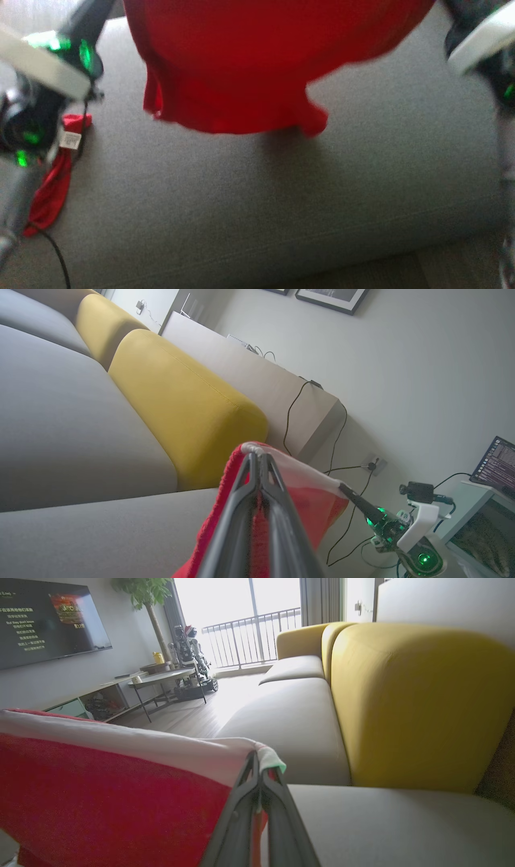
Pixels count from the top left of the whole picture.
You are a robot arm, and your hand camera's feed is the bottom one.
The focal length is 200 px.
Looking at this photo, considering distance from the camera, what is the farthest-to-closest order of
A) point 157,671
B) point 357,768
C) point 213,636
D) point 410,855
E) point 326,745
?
point 213,636 → point 157,671 → point 326,745 → point 357,768 → point 410,855

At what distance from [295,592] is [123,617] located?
9.058 feet

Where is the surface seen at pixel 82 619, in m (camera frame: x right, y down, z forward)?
(-2.096, -1.423, 2.251)

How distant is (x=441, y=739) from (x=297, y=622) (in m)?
3.714

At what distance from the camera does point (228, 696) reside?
2.846 metres

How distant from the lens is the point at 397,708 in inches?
18.07

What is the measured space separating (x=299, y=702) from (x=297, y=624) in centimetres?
311.0

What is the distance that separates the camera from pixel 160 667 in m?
2.960

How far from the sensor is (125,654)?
2900 millimetres

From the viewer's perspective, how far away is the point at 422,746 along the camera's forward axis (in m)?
0.470

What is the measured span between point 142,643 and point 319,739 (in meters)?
3.626

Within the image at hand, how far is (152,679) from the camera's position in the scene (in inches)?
90.64

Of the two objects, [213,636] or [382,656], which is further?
[213,636]

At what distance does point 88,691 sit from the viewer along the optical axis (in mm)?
2102

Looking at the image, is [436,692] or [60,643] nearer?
[436,692]

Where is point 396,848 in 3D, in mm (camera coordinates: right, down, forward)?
(235, 187, 328)

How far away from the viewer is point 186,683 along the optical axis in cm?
317.5

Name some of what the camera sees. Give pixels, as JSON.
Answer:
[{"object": "garment", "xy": [108, 795]}]
